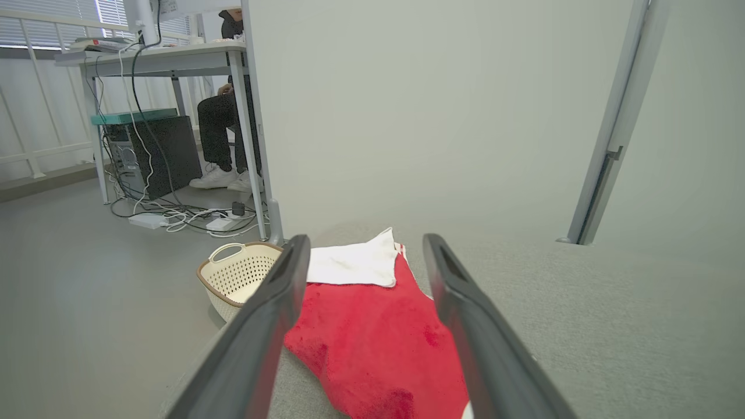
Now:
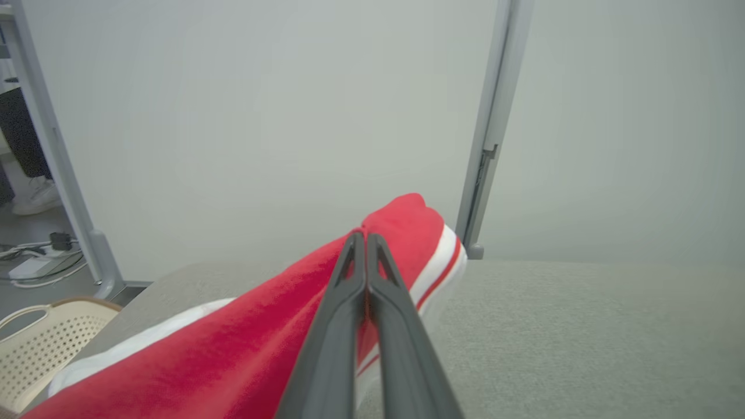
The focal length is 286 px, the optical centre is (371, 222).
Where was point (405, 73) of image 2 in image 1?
[532, 79]
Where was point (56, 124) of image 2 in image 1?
[261, 122]
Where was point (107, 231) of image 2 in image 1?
[279, 201]
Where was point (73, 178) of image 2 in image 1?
[265, 160]
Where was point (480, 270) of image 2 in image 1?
[589, 249]
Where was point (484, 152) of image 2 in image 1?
[608, 153]
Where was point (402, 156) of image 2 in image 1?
[521, 154]
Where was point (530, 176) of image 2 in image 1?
[658, 179]
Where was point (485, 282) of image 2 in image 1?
[592, 256]
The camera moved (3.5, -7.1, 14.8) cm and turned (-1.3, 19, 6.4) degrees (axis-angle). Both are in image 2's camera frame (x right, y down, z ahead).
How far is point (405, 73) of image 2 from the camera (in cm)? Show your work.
Same point in image 1: (532, 79)
Lens distortion: small
Without the rotation = (532, 79) rotated by (1.3, -19, -6.4) degrees = (410, 76)
Parallax in x = 410 - 405 = 5 px, too small to triangulate
Depth by eye ≈ 60.6 cm
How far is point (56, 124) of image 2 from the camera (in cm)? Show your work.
Same point in image 1: (261, 122)
Lens distortion: too large to triangulate
Depth by eye ≈ 62.0 cm
